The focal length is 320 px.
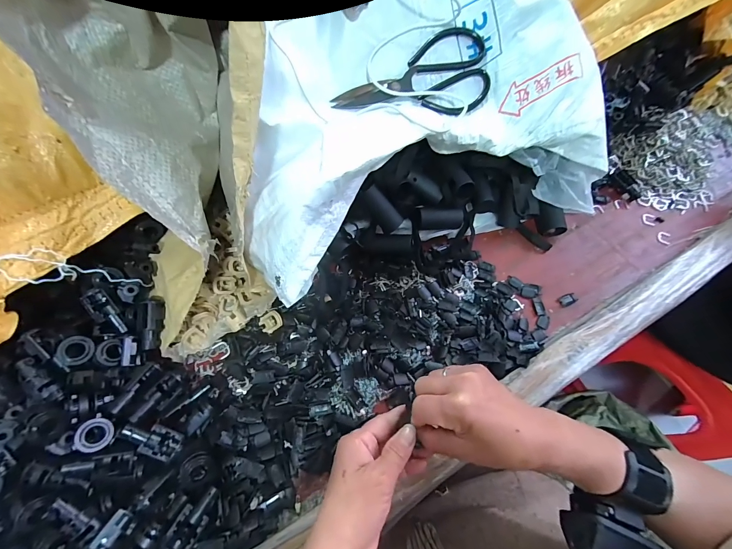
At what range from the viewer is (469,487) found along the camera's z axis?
39.5cm

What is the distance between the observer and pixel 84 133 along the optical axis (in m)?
0.245

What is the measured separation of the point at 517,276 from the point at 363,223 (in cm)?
22.6

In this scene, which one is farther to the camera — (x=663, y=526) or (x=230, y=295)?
(x=230, y=295)

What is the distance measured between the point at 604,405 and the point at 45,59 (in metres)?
1.023

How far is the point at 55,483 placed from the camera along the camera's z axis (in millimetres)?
278

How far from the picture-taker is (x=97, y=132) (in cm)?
25.5

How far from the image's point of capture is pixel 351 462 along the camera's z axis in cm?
24.0

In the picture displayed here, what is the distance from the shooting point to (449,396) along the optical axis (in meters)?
0.241

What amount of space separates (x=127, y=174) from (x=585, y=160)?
1.656ft

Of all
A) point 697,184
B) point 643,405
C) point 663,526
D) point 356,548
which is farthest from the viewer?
point 643,405

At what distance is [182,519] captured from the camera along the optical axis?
0.282m

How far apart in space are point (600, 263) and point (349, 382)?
1.274 feet

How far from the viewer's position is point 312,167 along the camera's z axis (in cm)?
36.7

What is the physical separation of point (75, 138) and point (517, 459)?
399 mm

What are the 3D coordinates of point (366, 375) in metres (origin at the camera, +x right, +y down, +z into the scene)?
(0.001, 0.114, 0.356)

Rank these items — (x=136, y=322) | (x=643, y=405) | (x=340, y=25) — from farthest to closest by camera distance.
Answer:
(x=643, y=405) → (x=340, y=25) → (x=136, y=322)

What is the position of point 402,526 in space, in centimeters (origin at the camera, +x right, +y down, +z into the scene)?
(4.0, 28.0, 35.0)

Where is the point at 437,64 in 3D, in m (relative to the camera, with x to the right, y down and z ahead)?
(0.094, -0.277, 0.415)

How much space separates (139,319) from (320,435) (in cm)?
23.5

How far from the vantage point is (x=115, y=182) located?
0.253 m

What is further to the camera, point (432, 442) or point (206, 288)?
point (206, 288)

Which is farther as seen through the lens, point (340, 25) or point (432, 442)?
point (340, 25)
